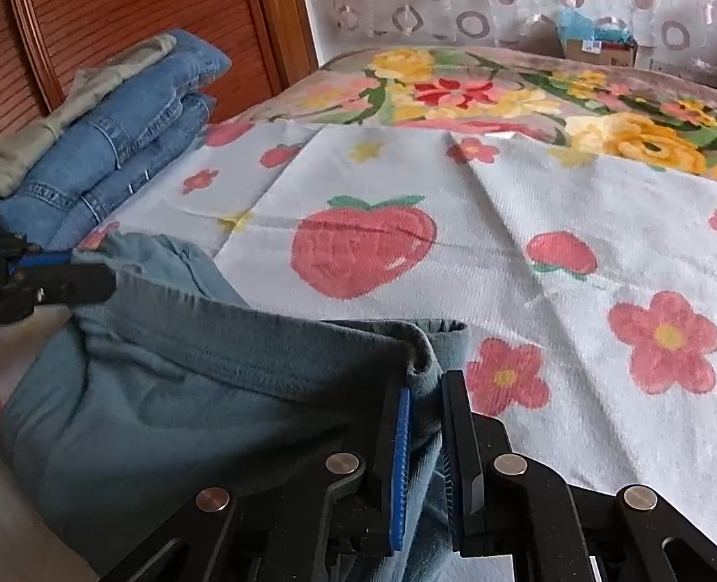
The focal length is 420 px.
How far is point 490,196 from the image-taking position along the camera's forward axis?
23.2 cm

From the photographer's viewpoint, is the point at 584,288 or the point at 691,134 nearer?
the point at 584,288

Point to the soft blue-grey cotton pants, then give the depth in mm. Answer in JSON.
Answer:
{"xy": [169, 398], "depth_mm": 164}

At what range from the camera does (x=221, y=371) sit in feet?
0.55

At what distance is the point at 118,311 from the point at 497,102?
0.96m

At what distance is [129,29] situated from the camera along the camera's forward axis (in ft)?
2.34

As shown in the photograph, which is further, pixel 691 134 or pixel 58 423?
pixel 691 134

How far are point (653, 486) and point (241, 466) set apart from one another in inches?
5.74

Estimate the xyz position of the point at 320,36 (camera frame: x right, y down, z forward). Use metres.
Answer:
(-0.234, -1.276, 1.947)

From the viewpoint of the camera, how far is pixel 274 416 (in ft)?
0.52

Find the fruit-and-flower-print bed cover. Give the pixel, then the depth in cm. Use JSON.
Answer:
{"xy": [599, 234], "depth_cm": 19.6}

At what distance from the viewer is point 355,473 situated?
77 mm

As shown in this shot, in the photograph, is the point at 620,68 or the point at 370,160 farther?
the point at 620,68

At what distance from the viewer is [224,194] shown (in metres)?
0.30

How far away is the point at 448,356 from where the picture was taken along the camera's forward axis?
139mm

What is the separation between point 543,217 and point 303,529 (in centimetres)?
19.7

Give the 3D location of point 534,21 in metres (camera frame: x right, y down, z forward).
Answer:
(0.690, -1.131, 1.463)

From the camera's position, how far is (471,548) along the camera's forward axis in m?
0.07

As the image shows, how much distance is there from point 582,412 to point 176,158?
0.38m
